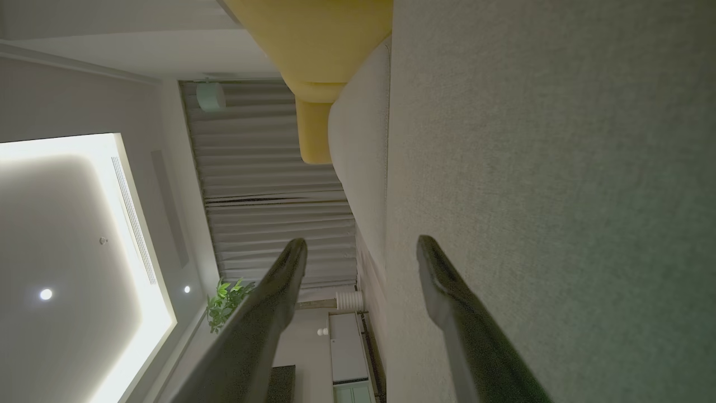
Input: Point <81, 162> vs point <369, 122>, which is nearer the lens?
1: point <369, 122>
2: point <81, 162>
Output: 1
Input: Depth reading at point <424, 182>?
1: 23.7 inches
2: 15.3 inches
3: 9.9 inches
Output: 3
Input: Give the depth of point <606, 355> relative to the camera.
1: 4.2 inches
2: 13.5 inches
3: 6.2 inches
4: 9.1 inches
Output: 1
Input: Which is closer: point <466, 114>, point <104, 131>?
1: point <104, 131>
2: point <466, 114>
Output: 2
